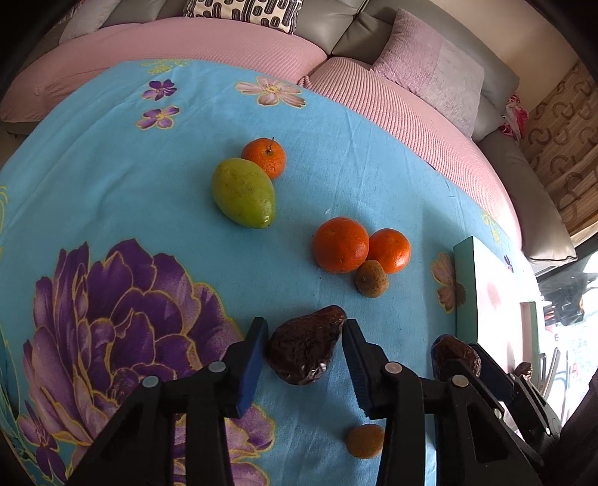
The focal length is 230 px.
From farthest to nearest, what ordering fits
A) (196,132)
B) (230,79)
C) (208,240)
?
(230,79) → (196,132) → (208,240)

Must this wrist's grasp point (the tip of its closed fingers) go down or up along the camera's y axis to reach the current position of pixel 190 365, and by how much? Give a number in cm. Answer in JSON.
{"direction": "down", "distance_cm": 1.9}

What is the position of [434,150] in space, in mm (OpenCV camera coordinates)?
(257, -220, 355)

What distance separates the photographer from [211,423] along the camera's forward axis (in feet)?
0.169

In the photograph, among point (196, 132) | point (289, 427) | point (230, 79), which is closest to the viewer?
point (289, 427)

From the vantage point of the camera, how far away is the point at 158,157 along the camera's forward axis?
141mm

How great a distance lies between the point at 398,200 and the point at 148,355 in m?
0.256

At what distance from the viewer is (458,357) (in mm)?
112

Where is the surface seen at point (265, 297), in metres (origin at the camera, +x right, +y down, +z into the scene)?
(-0.023, 0.020, 0.136)

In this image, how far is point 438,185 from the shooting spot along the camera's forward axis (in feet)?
0.924

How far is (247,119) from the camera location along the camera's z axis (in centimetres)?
19.0

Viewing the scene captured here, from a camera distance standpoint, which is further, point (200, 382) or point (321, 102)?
point (321, 102)

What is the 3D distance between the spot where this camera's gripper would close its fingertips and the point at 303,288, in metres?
0.026

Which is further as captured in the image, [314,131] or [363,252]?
[314,131]

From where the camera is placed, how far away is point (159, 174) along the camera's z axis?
0.137 metres

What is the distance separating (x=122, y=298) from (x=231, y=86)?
0.827ft

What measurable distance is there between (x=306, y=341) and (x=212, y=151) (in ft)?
0.527

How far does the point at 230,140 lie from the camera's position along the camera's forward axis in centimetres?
17.3

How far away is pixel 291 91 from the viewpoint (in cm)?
23.6

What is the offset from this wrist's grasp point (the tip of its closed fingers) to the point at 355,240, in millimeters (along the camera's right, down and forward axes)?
(34, -49, 15)

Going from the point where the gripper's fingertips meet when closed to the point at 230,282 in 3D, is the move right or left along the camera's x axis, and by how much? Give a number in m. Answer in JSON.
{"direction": "left", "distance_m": 0.043}

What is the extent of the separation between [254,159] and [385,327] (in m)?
0.158

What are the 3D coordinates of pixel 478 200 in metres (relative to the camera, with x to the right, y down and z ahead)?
(0.389, -0.141, 0.385)

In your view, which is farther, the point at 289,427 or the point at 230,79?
the point at 230,79

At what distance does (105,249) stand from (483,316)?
373mm

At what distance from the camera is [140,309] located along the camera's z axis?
0.102m

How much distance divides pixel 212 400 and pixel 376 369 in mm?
60
